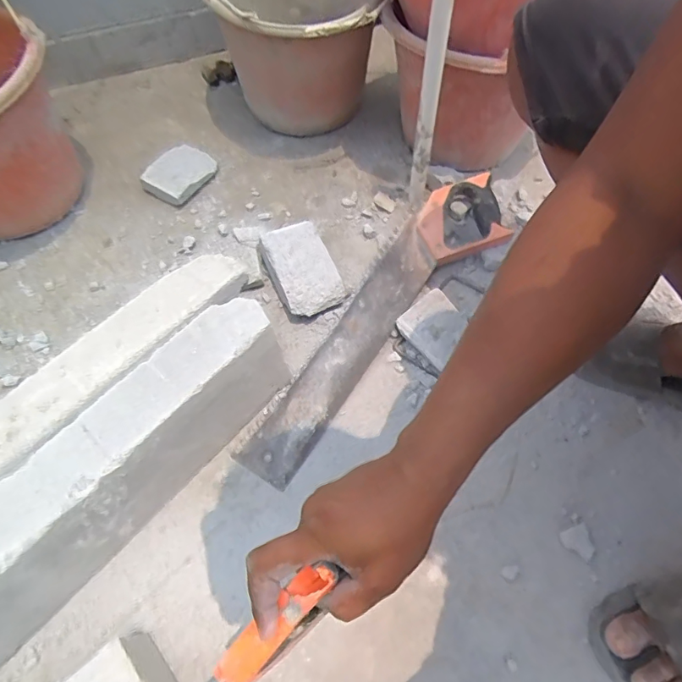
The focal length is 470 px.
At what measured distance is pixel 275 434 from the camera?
541mm

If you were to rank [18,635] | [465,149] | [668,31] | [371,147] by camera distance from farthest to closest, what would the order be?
[371,147]
[465,149]
[18,635]
[668,31]

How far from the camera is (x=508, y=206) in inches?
28.23

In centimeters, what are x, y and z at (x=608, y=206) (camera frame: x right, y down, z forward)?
(14.5, -7.3, 25.5)

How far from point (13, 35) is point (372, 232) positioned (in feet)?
1.776

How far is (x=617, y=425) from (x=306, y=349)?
383 mm

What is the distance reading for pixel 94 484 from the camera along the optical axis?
0.412 m

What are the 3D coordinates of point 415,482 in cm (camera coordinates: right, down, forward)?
(4.5, 8.7, 28.8)

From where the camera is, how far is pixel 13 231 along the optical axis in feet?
2.271

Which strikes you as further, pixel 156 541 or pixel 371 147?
pixel 371 147

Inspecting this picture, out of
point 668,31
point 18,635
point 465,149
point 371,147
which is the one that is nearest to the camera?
point 668,31

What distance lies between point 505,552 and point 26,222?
30.16 inches

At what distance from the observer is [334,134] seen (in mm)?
807

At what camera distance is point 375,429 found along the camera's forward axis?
54.8 cm

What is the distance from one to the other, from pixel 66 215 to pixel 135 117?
0.757 feet

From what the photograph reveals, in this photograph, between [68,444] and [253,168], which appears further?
[253,168]

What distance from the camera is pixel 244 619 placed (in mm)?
460

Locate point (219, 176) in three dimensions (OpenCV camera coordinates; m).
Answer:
(-0.192, -0.261, 0.748)

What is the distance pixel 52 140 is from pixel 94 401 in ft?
1.320

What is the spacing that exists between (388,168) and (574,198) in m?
0.526

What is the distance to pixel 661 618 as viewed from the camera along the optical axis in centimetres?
43.1

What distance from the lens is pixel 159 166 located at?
0.730 m

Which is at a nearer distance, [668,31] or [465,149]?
[668,31]
